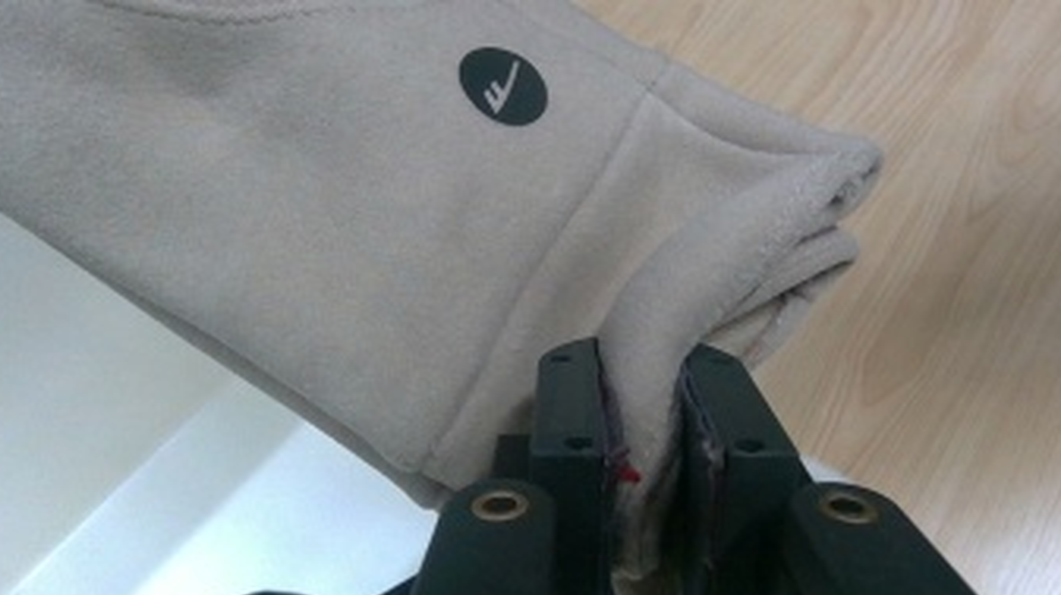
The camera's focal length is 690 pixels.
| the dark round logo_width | 2.1 centimetres |
